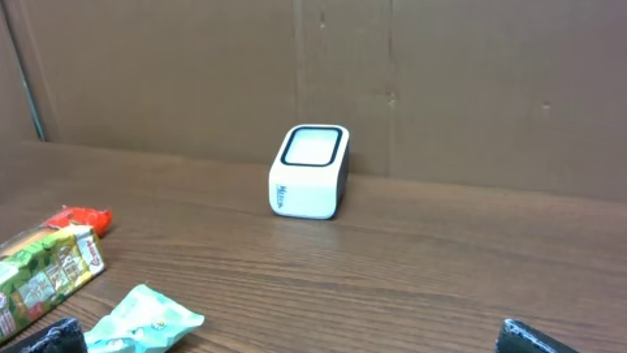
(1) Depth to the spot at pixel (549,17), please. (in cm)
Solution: 51.4 centimeters
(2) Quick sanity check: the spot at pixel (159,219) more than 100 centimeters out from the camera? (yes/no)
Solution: No
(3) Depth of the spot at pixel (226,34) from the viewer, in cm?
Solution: 69.2 centimeters
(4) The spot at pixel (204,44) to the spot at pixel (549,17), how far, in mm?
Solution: 506 millimeters
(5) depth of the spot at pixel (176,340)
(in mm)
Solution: 335 millimeters
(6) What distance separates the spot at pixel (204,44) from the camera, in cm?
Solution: 71.6 centimeters
